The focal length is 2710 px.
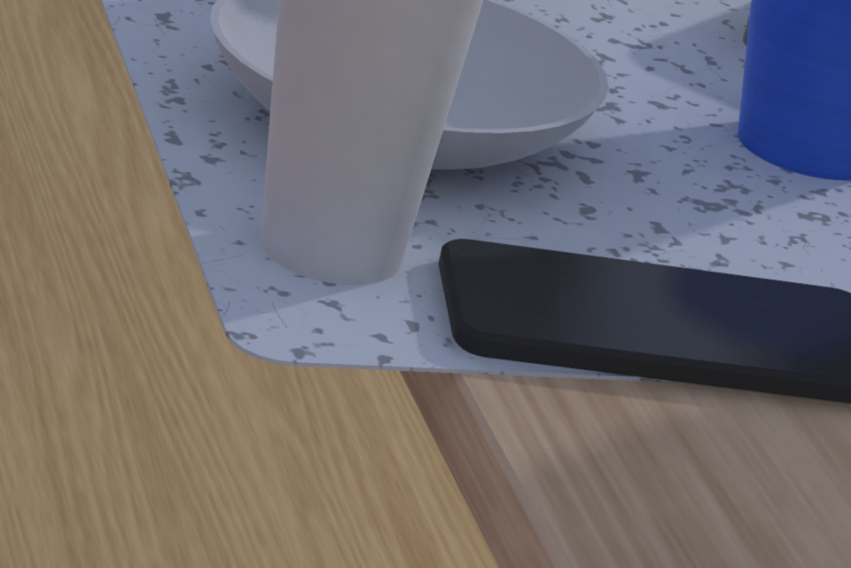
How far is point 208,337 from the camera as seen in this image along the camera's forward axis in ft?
8.311

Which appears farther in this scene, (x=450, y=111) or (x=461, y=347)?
(x=450, y=111)

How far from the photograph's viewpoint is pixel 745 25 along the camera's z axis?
1158 mm

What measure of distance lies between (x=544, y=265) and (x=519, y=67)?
5.99 inches

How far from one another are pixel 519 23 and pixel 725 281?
0.171 m

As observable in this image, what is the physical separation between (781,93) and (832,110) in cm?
2.0

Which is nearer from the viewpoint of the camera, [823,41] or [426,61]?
[426,61]

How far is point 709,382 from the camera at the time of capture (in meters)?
0.846

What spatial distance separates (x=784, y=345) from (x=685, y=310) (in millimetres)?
34

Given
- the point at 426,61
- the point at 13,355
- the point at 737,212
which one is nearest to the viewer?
the point at 426,61

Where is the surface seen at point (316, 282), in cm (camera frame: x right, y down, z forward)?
(-3.5, 0.0, 86.1)

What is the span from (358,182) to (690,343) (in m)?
0.116

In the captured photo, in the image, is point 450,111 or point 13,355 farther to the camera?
point 13,355

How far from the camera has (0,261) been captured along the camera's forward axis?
2.593 m

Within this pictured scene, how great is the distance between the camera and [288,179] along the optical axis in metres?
0.852

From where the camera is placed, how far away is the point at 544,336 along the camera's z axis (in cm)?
83.8

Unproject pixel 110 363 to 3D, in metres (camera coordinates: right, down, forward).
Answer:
(-0.285, 0.072, 2.454)

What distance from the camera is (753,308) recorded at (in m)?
0.885

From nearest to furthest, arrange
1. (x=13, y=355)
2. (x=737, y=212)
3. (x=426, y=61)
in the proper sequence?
(x=426, y=61), (x=737, y=212), (x=13, y=355)

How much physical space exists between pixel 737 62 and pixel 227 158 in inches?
10.68

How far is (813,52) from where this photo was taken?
3.256 feet

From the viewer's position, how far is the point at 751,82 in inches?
40.20

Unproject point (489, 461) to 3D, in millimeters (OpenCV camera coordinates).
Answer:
(19, 52, 793)
